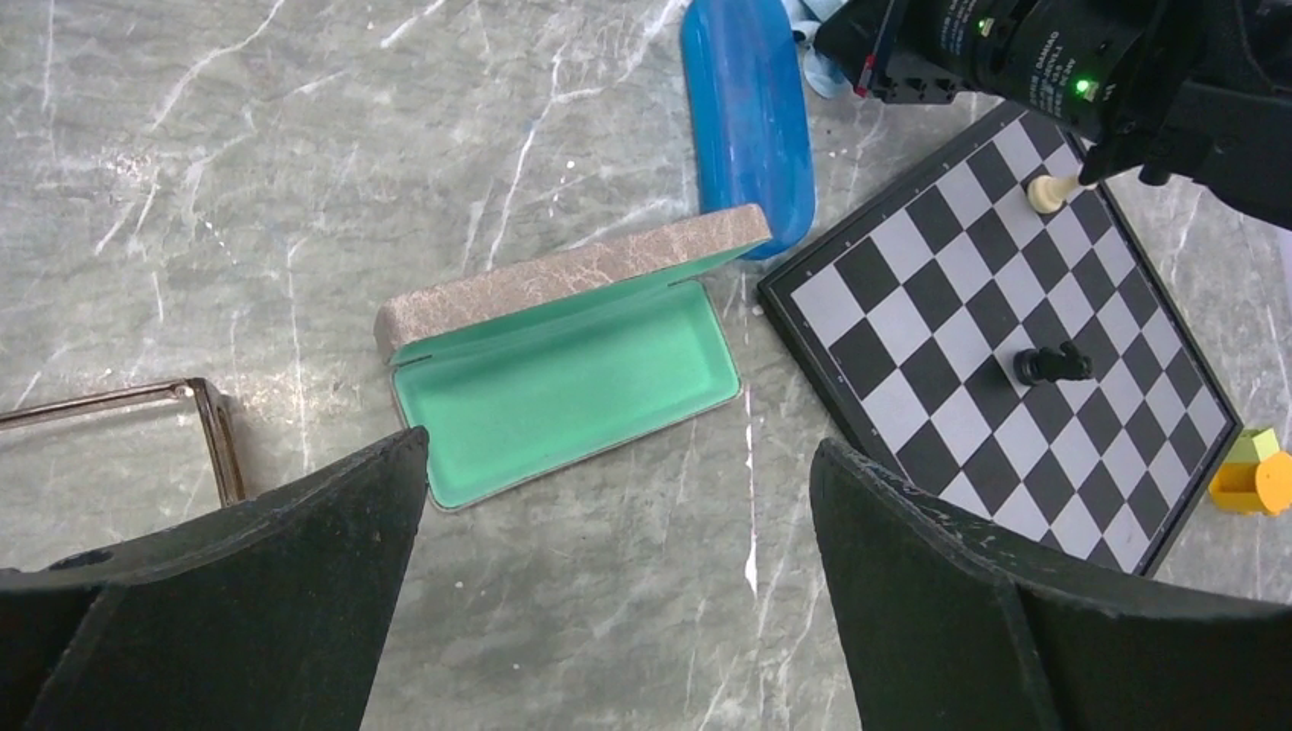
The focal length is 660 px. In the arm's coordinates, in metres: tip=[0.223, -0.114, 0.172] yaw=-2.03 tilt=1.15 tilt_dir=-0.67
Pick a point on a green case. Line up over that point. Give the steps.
Green case: pixel (558, 354)
Spot straight below the gripper: (479, 477)
Error right in the picture: about 0.034 m
Error up in the picture: about 0.060 m
Picture right, in the arm's axes = (cos(yaw), sin(yaw)) = (cos(-2.03), sin(-2.03)) = (-0.443, -0.896)
Picture up, in the arm's axes = (-sin(yaw), cos(yaw)) = (0.896, -0.443)
Move = error right * picture right + error up * picture up = 0.034 * (-0.443, -0.896) + 0.060 * (0.896, -0.443) = (0.039, -0.057) m
New position = tip + move = (0.223, -0.114) + (0.039, -0.057) = (0.262, -0.171) m
Length of the move = sqrt(0.039^2 + (-0.057)^2) = 0.069 m
Lined up before the move (within 0.02 m)? 0.069 >= 0.02, so no
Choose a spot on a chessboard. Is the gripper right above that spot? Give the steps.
Chessboard: pixel (953, 280)
Spot straight below the gripper: (479, 477)
Error right in the picture: about 0.275 m
Error up in the picture: about 0.126 m
Picture right, in the arm's axes = (cos(yaw), sin(yaw)) = (cos(-2.03), sin(-2.03)) = (-0.443, -0.896)
Picture up, in the arm's axes = (-sin(yaw), cos(yaw)) = (0.896, -0.443)
Move = error right * picture right + error up * picture up = 0.275 * (-0.443, -0.896) + 0.126 * (0.896, -0.443) = (-0.009, -0.302) m
New position = tip + move = (0.223, -0.114) + (-0.009, -0.302) = (0.214, -0.416) m
Length of the move = sqrt((-0.009)^2 + (-0.302)^2) = 0.302 m
Lined up (within 0.02 m)? 0.302 >= 0.02, so no
